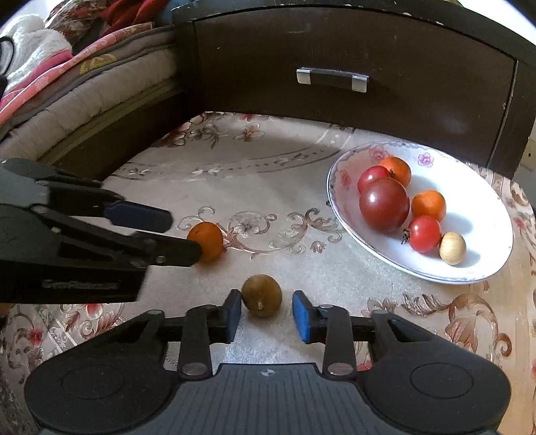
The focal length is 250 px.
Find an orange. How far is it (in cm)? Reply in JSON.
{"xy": [207, 234], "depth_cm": 19.1}
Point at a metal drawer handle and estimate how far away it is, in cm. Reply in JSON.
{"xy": [356, 82], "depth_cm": 24.0}
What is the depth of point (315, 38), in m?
0.234
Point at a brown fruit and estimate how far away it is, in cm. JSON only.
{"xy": [261, 293], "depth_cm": 15.3}
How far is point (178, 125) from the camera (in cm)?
40.5
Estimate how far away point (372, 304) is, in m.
0.161
